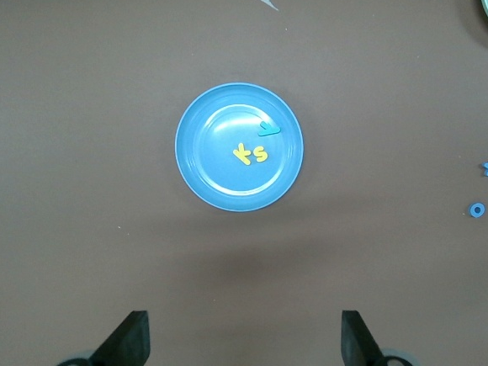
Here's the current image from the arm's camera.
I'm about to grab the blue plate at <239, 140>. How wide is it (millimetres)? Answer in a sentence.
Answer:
The real width of the blue plate at <239, 140> is roughly 197 millimetres.
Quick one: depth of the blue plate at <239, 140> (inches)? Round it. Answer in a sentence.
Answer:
The depth of the blue plate at <239, 140> is 20 inches.
